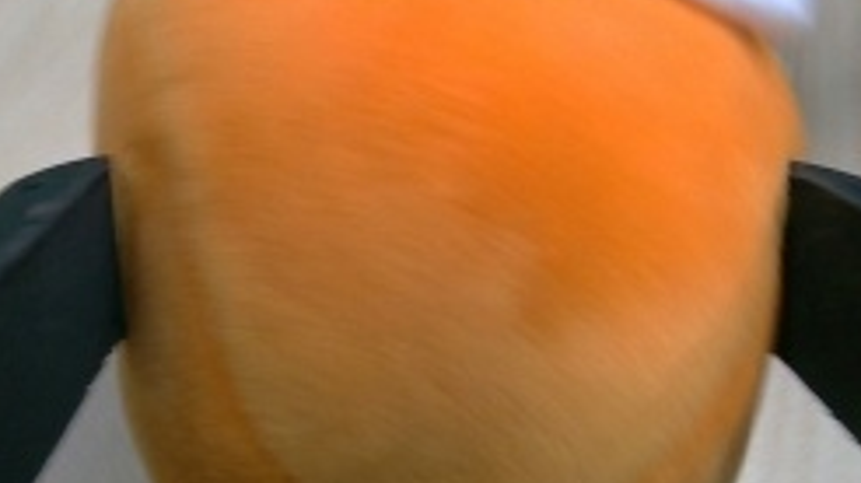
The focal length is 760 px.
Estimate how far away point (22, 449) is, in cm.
6.7
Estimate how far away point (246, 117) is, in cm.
7.6
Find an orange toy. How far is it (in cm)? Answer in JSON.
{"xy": [449, 141], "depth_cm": 7.3}
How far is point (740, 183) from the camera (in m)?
0.082
